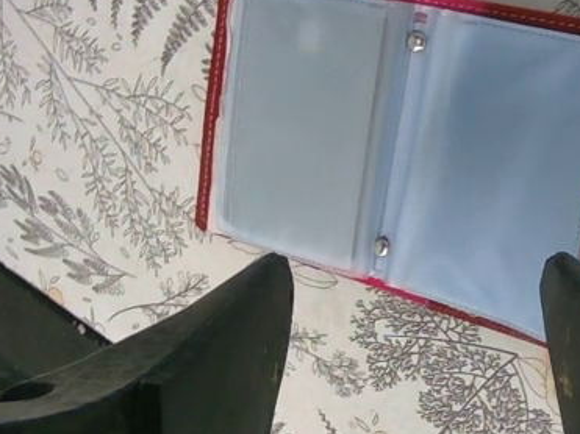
How far are the surface at [53, 27] and the surface at [247, 180] from each other? Roughly is fine.

Roughly 12 cm

Determine the additional camera distance of the surface at [93, 341] over the surface at [89, 422]. Roughly is fine.

Roughly 27 cm

Report the depth value at the surface at [53, 27]. Roughly is fine.

Roughly 31 cm

Camera-to-surface at [247, 180] range? Roughly is fine.

Roughly 25 cm

Compared with the surface at [254, 297], is the surface at [352, 58] farther from the camera? (Y/N)

Y

